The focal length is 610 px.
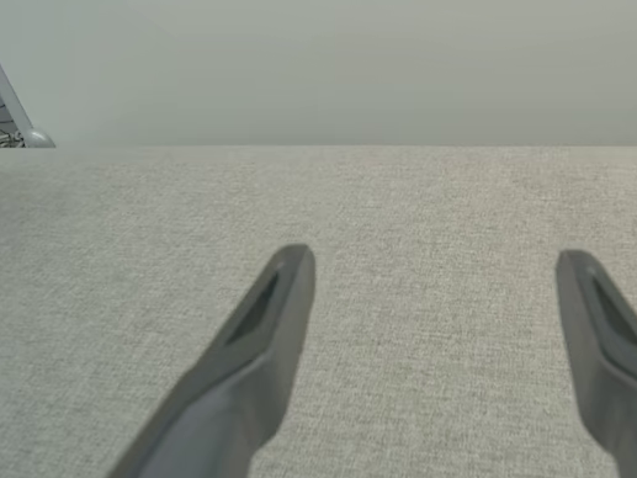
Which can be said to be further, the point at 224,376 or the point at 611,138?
the point at 611,138

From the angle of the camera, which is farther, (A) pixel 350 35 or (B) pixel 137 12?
(B) pixel 137 12

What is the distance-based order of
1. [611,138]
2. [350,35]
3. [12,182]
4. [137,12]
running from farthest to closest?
[137,12] > [350,35] > [611,138] > [12,182]

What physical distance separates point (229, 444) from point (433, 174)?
0.290 metres

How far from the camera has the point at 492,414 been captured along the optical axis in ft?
0.651

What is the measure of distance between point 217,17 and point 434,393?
1.719 ft

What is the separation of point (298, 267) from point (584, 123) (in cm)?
50.5

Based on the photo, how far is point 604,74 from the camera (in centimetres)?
49.1

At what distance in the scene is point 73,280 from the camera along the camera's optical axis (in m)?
0.315

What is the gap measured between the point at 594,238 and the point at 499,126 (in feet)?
1.063

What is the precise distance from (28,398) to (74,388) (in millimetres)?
17

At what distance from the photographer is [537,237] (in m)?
0.270

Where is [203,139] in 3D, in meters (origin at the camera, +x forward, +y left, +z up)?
(0.743, 0.133, 0.118)

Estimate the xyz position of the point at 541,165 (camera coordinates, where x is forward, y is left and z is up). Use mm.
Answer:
(338, -131, 43)

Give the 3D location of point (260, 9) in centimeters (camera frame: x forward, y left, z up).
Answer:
(60.0, 5.6, 22.7)

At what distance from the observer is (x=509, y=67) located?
52.5 centimetres

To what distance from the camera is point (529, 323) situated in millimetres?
227

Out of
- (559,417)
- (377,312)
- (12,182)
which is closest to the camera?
(559,417)

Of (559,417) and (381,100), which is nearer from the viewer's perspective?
(559,417)

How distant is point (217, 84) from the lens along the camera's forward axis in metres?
0.683

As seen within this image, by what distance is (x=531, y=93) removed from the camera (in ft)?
1.739

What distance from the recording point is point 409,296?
25.4 centimetres

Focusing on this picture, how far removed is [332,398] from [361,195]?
0.144m
